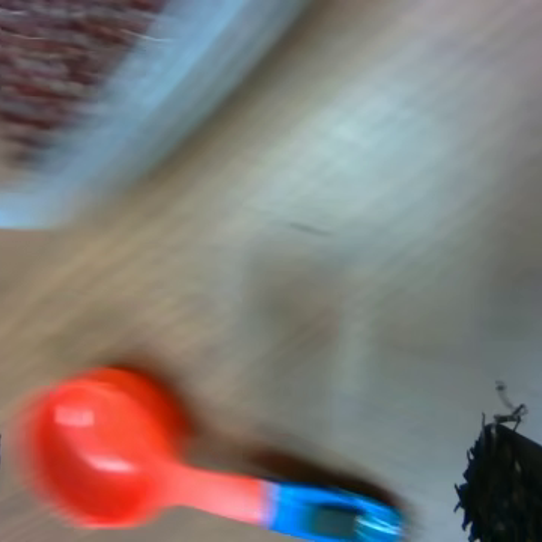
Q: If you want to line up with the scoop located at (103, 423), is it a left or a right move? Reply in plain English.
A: For alignment with the scoop located at (103, 423), the direction of travel is left.
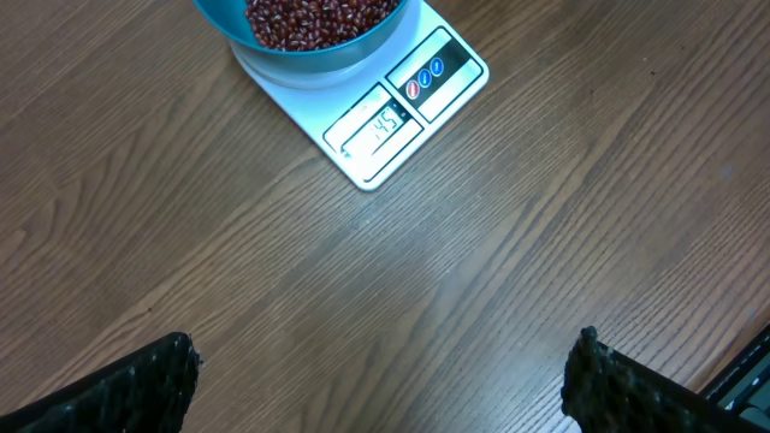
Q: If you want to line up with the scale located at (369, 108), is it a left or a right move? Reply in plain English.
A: For alignment with the scale located at (369, 108), the direction of travel is left.
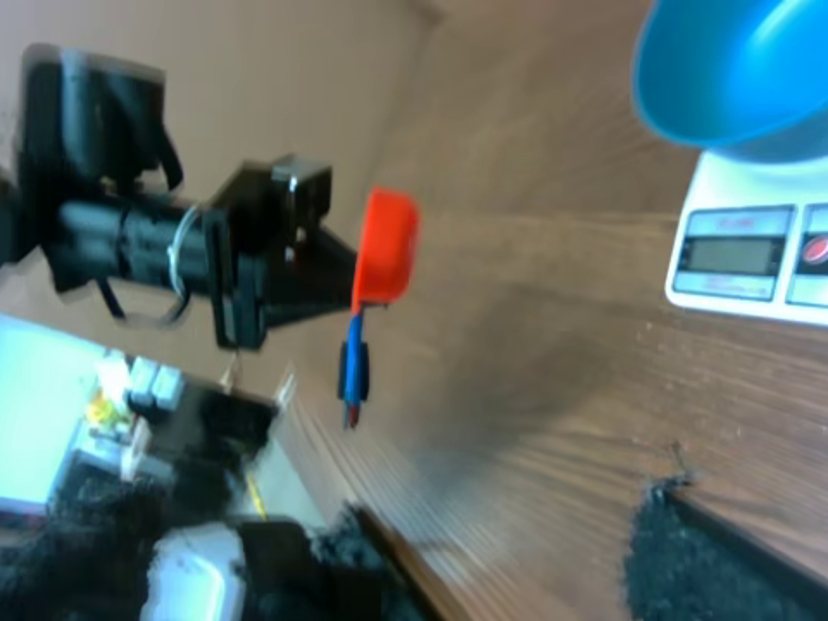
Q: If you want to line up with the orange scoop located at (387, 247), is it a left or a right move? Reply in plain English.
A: For alignment with the orange scoop located at (387, 247), the direction of travel is left.
